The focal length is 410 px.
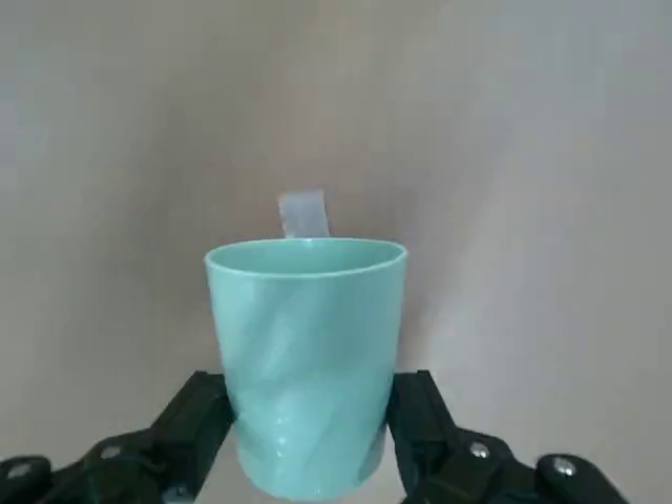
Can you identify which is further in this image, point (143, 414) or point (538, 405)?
point (143, 414)

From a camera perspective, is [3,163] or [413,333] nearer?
[413,333]

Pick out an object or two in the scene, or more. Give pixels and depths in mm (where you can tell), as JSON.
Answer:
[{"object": "green cup", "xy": [305, 357]}, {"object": "small pale tag", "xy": [302, 214], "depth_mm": 271}]

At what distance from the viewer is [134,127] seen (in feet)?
0.931

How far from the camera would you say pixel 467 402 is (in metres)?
0.257

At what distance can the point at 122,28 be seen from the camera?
288mm

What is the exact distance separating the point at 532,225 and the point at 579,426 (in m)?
0.129

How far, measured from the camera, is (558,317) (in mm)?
254

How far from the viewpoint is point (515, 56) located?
0.264 m

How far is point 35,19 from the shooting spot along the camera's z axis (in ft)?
0.964

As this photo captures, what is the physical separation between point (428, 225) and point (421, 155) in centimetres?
4.6

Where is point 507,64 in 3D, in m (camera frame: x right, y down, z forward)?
(0.110, -0.126, 0.264)

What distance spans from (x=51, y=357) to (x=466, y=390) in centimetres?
28.3

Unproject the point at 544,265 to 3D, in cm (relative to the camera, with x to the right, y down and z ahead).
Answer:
(13.0, 0.6, 25.6)

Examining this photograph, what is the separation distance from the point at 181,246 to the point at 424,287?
6.53 inches

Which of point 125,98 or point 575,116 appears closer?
point 575,116

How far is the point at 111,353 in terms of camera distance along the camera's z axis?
10.94 inches

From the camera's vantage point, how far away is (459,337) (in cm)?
25.9
